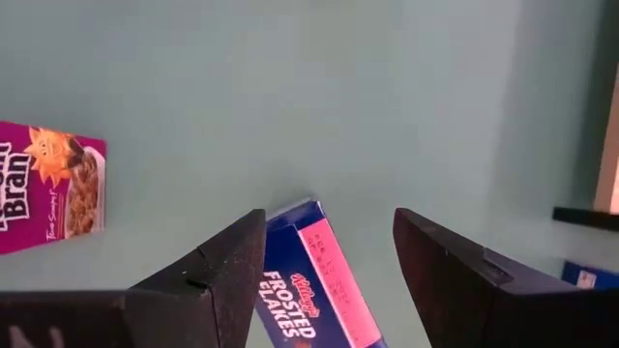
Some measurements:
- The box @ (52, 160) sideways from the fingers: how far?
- left by 17.6 cm
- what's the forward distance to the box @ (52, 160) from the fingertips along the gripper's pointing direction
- 9.3 cm
